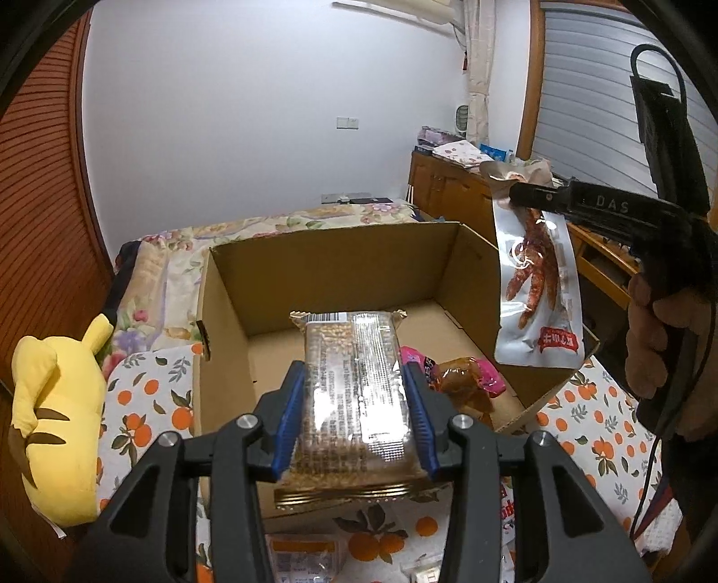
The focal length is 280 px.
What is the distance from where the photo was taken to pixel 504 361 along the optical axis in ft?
0.50

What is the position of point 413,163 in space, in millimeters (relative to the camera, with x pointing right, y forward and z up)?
(469, 2076, 1128)

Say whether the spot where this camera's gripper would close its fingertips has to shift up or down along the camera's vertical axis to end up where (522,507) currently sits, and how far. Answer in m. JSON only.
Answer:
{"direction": "down", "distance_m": 0.025}

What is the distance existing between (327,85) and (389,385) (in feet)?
6.74

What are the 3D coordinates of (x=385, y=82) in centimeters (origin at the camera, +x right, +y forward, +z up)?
(21.5, 159.1, 161.4)

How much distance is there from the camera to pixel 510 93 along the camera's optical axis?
1.36 m

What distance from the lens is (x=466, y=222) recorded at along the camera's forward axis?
1725mm

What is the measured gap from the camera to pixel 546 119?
1.25 metres

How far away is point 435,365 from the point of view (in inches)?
10.22

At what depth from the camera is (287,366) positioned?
0.29 m

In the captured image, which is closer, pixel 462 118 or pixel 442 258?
pixel 442 258

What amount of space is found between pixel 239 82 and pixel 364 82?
2.888ft

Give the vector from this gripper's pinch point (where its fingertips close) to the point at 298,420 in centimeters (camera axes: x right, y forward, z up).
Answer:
(-2.1, -4.0, -0.9)

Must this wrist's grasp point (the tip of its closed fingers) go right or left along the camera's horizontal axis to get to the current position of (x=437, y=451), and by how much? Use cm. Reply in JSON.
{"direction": "right", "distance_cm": 2.4}

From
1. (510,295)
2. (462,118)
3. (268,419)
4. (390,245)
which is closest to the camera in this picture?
(268,419)

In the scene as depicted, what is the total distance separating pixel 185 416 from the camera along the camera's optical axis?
222 millimetres

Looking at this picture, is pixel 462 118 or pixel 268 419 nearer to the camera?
pixel 268 419

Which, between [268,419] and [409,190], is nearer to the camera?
[268,419]

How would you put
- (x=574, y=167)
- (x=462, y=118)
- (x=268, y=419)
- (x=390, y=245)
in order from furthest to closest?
1. (x=462, y=118)
2. (x=574, y=167)
3. (x=390, y=245)
4. (x=268, y=419)

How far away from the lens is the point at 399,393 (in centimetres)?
10.4

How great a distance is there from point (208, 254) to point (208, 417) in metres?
0.16

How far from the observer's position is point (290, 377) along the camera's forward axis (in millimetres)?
105

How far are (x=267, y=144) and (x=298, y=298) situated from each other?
1.76 m

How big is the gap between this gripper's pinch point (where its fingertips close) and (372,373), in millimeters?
22

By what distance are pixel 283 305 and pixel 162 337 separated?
0.51m

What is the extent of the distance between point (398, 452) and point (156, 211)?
2153mm

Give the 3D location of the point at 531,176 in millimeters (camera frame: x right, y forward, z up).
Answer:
(148, 184, 103)
